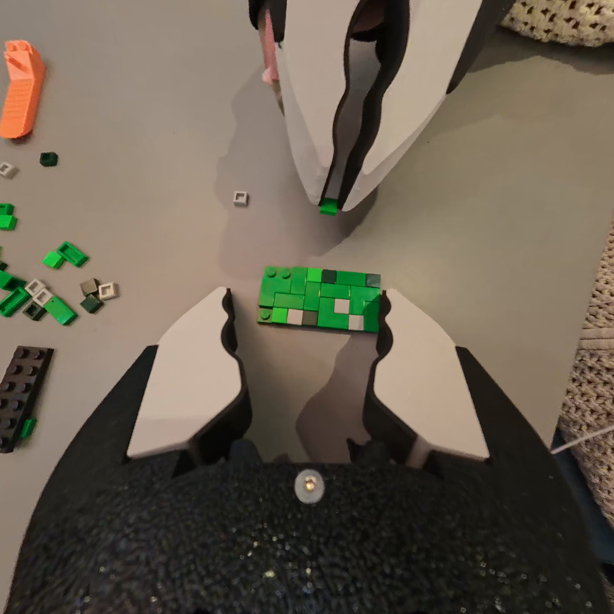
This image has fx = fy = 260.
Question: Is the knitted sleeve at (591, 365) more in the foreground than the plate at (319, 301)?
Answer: Nope.

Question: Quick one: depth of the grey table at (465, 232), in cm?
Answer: About 15.4 centimetres.

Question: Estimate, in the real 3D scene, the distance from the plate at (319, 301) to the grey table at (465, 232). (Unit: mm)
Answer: About 99 millimetres.

